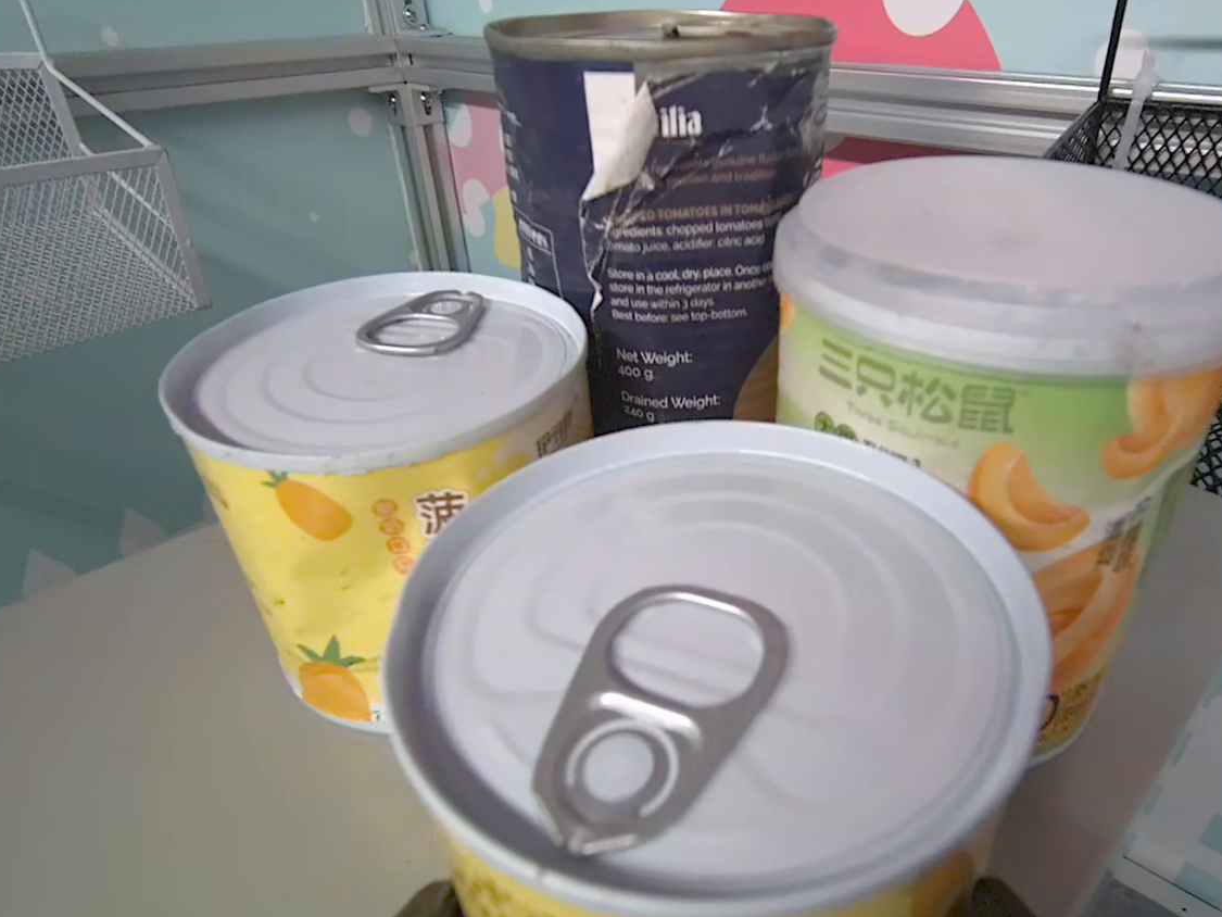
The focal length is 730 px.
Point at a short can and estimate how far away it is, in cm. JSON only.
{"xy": [1027, 312], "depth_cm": 9.2}
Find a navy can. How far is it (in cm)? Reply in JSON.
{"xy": [664, 113], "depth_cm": 13.2}
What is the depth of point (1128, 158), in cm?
31.8
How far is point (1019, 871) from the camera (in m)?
0.124
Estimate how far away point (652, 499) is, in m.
0.102
